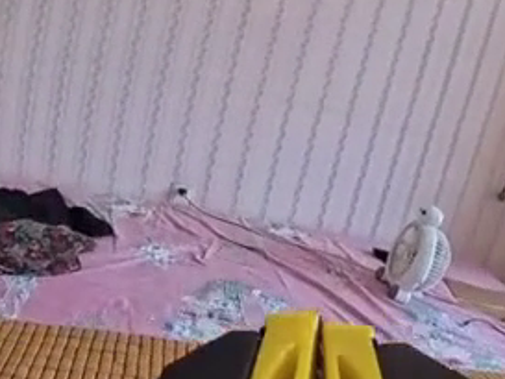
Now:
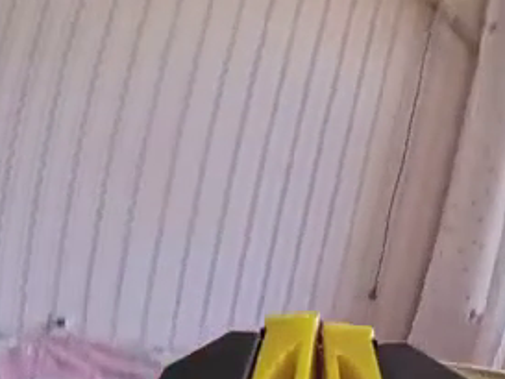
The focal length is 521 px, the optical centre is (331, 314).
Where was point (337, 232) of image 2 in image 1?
[471, 129]
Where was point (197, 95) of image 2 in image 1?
out of view
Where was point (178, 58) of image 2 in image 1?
out of view
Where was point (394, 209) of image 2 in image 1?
out of view
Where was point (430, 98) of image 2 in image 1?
out of view
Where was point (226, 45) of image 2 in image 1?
out of view
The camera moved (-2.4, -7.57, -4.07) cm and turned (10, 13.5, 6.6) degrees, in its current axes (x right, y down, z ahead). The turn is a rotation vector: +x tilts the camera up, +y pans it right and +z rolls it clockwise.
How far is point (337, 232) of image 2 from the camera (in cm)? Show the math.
Same point in image 1: (471, 129)
Lens distortion: too large to triangulate
Depth by eye ≈ 252.5 cm
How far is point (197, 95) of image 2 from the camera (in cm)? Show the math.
Same point in image 1: out of view, so can't triangulate
Depth by eye ≈ 204.3 cm
